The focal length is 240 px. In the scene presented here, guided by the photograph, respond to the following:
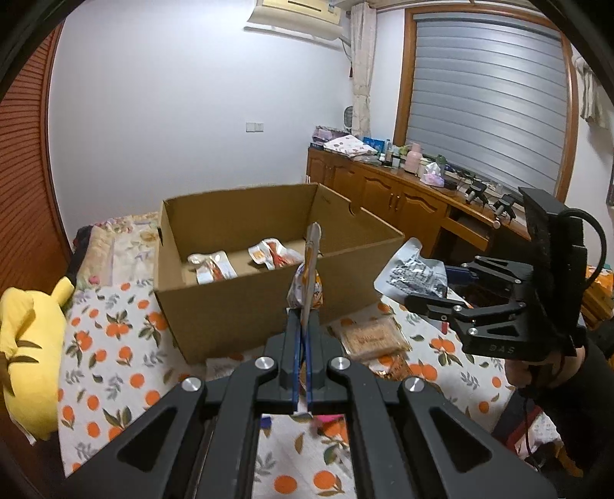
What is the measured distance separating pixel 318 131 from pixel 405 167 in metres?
0.953

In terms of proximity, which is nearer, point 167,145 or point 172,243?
point 172,243

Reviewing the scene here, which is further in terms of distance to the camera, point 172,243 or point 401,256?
point 172,243

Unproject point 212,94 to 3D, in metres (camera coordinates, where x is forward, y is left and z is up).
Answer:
(1.511, 0.767, 1.325)

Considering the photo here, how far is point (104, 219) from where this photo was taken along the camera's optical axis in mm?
1505

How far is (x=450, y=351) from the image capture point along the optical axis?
0.285m

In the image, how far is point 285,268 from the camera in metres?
0.221

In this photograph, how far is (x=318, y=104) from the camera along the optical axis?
2030 millimetres

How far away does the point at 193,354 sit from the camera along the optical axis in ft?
0.746

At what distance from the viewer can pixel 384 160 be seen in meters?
1.735

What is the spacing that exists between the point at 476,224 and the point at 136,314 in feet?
5.133

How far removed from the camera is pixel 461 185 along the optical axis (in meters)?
1.373

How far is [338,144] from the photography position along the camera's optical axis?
74.19 inches

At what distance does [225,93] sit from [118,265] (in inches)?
64.09

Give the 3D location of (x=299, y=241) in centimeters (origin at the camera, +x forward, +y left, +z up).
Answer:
(50.4, 1.3, 2.9)

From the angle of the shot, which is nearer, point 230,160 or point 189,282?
point 189,282

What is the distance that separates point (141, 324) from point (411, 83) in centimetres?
230.6

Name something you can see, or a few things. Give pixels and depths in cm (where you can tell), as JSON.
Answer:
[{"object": "open cardboard box", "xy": [246, 307], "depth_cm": 22.4}, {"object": "wooden cabinet", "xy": [403, 200], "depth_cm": 145.8}, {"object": "biscuit packet", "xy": [370, 338], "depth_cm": 28.0}, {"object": "thin silver-and-orange pouch", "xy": [307, 276], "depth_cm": 11.4}, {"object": "yellow plush toy", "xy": [27, 346]}]
